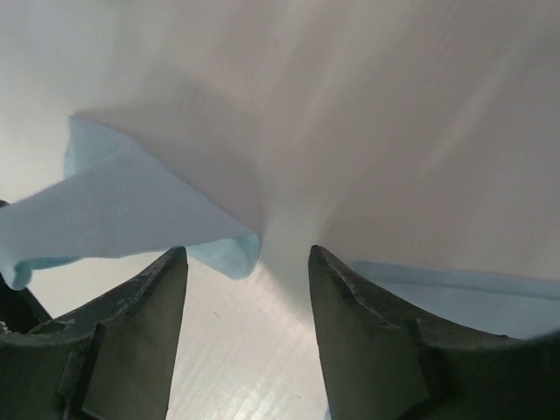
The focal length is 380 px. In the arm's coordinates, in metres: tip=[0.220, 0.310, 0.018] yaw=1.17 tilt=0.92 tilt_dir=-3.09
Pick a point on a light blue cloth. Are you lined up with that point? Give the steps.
Light blue cloth: pixel (122, 210)
Where the gripper would land if lowered straight down: (266, 246)
Gap right in the picture ≈ -0.041 m
Gap up in the picture ≈ 0.017 m
Picture right, in the arm's axes = (cos(yaw), sin(yaw)) = (cos(1.17), sin(1.17)) = (0.390, 0.921)
Picture up, in the arm's axes = (-sin(yaw), cos(yaw)) = (-0.921, 0.390)
Move = gap right * picture right + gap up * picture up = -0.041 * (0.390, 0.921) + 0.017 * (-0.921, 0.390) = (-0.032, -0.031) m
Target = tip + move = (0.220, 0.310) + (-0.032, -0.031) = (0.188, 0.279) m
Distance to move = sqrt((-0.032)^2 + (-0.031)^2) = 0.045 m
Lined up (within 0.02 m)? 0.045 >= 0.02, so no
